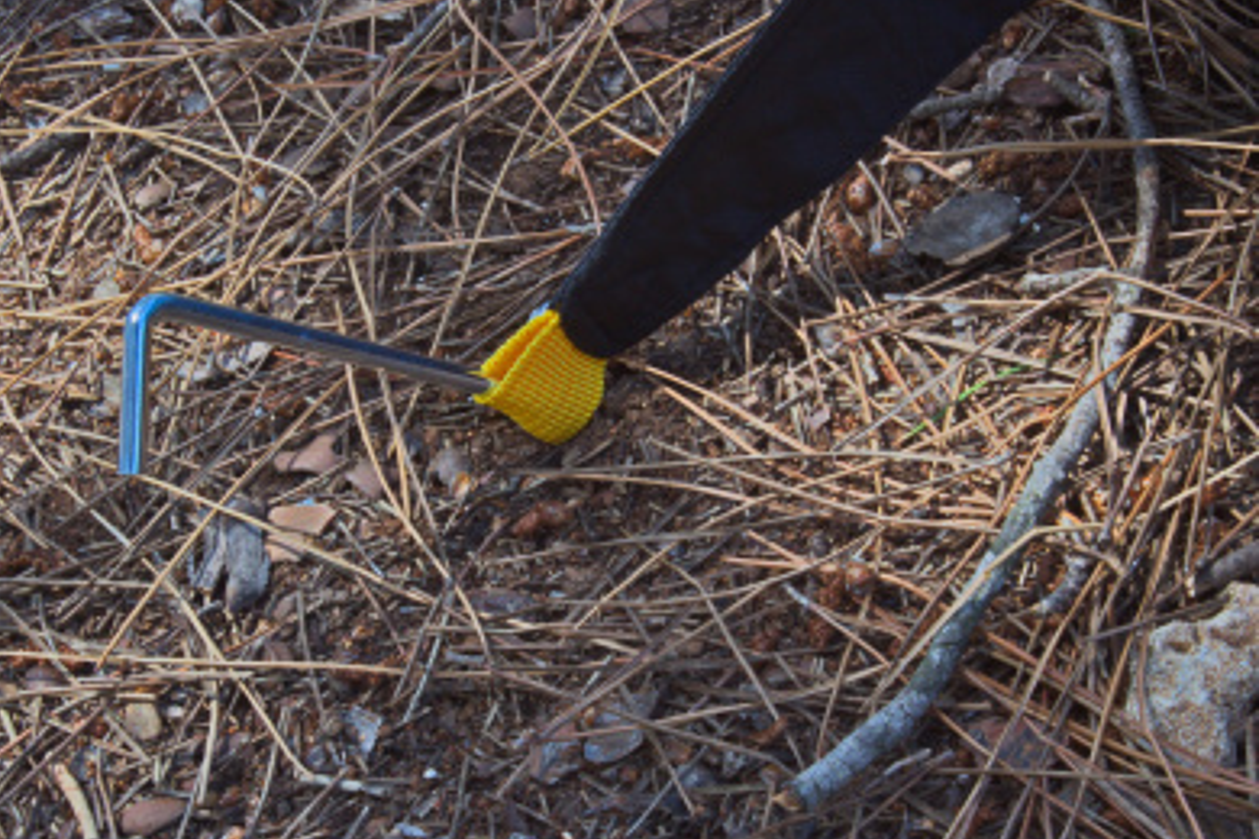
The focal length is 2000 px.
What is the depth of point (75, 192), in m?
0.715
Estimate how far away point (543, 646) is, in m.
0.581
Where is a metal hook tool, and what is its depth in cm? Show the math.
Position in the image: (253, 330)
Edges: (124, 363), (492, 382)
Size in pixels = √((492 - 124)² + (382 - 363)²) = 368 px
Physical size ≈ 9.8 cm
Depth = focal length × physical size / size in pixels = 2000 × 9.8 / 368 = 53.3 cm
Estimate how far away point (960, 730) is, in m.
0.545
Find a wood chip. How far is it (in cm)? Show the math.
Position in the image: (234, 556)
Edges: (230, 611), (237, 498)
Size in pixels = √((237 - 230)² + (611 - 498)²) = 113 px
Physical size ≈ 3.5 cm
Depth = focal length × physical size / size in pixels = 2000 × 3.5 / 113 = 61.9 cm
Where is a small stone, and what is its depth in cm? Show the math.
Position in the image: (966, 227)
Edges: (905, 246), (1021, 211)
Size in pixels = √((1021 - 905)² + (246 - 211)²) = 121 px
Physical size ≈ 3.8 cm
Depth = focal length × physical size / size in pixels = 2000 × 3.8 / 121 = 62.8 cm
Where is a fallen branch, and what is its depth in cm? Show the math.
Position in the image: (1037, 485)
Edges: (811, 808), (1128, 53)
Size in pixels = √((1128 - 811)² + (808 - 53)²) = 819 px
Physical size ≈ 22.3 cm
Depth = focal length × physical size / size in pixels = 2000 × 22.3 / 819 = 54.5 cm
